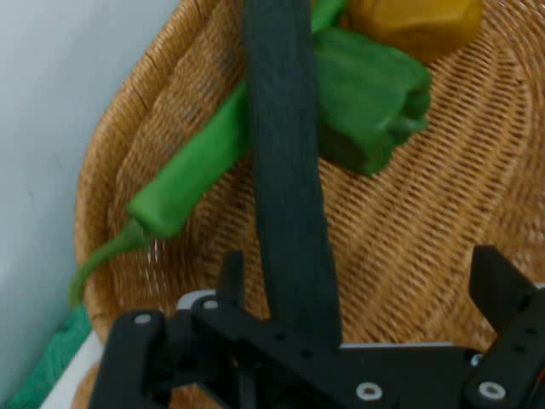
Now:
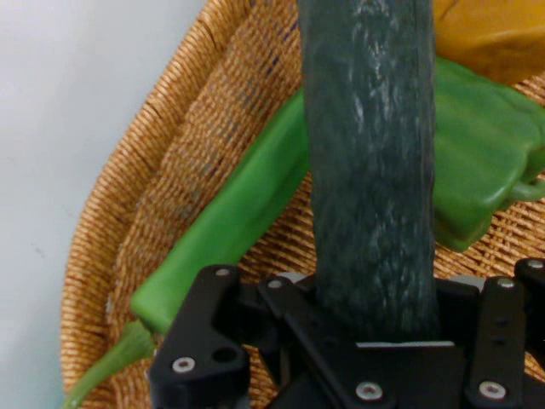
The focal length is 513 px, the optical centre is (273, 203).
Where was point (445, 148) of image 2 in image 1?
[370, 99]
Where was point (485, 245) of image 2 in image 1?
[401, 183]
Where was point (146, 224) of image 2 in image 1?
[139, 153]
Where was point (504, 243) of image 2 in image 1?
[415, 181]
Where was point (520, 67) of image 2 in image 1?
[433, 49]
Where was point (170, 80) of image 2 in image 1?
[165, 38]
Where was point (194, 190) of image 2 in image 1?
[177, 132]
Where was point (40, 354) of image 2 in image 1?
[27, 286]
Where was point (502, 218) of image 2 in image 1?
[415, 163]
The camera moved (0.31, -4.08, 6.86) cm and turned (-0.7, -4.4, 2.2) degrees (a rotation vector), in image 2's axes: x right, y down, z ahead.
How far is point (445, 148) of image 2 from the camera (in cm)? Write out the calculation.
Same point in image 1: (370, 99)
Lens distortion: small
With the camera's turn undone = (370, 99) rotated by (0.7, 4.4, -2.2) degrees = (407, 86)
Shift in y = 86 − 148 = -62 px
Pixels from centre = 86 − 203 = -117 px
Depth = (focal length × move down − pixels from centre × move ahead) ÷ shift = (513 × (-4.08) − (-117) × 6.86) ÷ (-62) = (-2093.04 − (-802.62)) ÷ (-62) = -1290.42 ÷ (-62) = 20.8 cm
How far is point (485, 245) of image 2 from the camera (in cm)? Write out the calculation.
Same point in image 1: (401, 183)
Lens distortion: small
With the camera's turn undone = (401, 183) rotated by (0.7, 4.4, -2.2) degrees = (443, 170)
Shift in y = 170 − 245 = -75 px
Pixels from centre = 170 − 203 = -33 px
Depth = (focal length × move down − pixels from centre × move ahead) ÷ shift = (513 × (-4.08) − (-33) × 6.86) ÷ (-75) = (-2093.04 − (-226.38)) ÷ (-75) = -1866.66 ÷ (-75) = 24.9 cm
